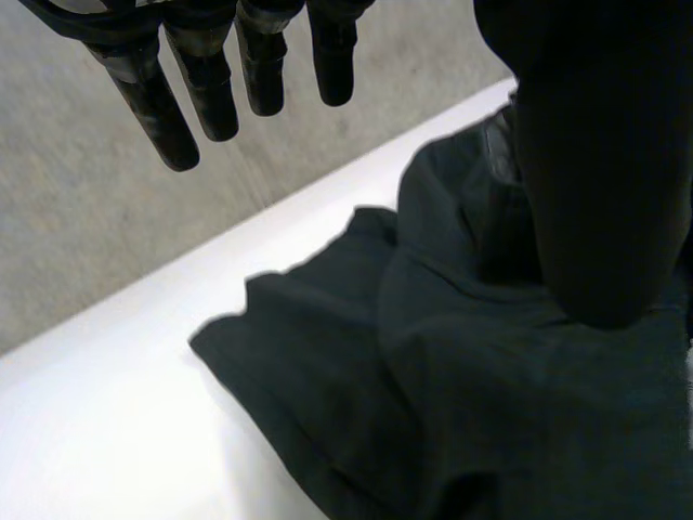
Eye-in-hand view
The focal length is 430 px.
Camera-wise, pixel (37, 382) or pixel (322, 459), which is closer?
pixel (322, 459)

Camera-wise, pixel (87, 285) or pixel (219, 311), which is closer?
pixel (219, 311)

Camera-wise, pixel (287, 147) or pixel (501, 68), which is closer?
pixel (287, 147)

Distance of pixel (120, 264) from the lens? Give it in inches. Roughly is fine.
about 27 inches

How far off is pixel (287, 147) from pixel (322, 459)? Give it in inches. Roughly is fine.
about 25 inches

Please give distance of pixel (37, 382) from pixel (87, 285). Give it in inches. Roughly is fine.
about 8 inches

